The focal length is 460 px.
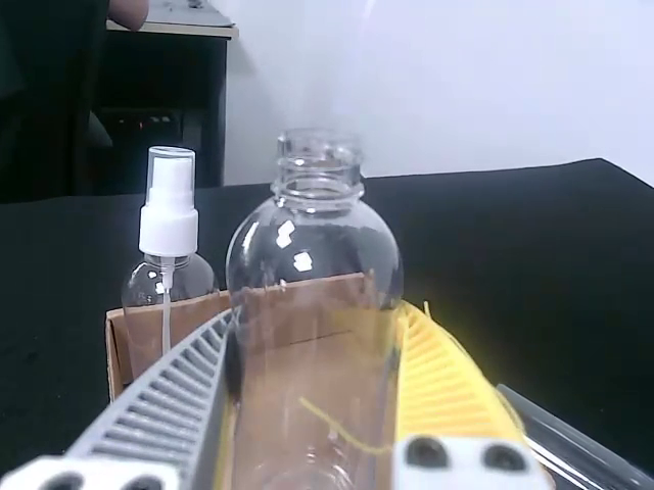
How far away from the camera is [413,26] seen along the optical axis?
0.997m

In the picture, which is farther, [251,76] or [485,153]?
[251,76]

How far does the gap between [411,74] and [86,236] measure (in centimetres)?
83.2

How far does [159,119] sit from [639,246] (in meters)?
1.309

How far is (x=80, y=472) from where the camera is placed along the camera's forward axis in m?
0.071

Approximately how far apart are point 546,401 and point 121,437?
291mm

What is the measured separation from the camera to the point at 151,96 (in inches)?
55.72

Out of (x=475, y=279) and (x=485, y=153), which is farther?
(x=485, y=153)

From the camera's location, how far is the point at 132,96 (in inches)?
55.30

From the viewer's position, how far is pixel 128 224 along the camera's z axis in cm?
41.1

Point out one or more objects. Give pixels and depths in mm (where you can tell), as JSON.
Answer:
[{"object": "uncapped clear bottle", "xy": [311, 307]}, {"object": "capped bottle", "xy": [162, 276], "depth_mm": 159}, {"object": "cardboard box", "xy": [122, 337]}]

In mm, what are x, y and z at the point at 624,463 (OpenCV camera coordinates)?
(148, 108, 221)

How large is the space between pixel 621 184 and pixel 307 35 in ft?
3.340

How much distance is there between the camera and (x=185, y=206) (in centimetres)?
15.5

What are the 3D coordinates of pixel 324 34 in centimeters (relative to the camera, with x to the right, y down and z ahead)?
(2.6, -57.3, 130.6)

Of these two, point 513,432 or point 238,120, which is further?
point 238,120

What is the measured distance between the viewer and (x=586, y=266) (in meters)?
0.443

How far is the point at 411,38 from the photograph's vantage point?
1.008m
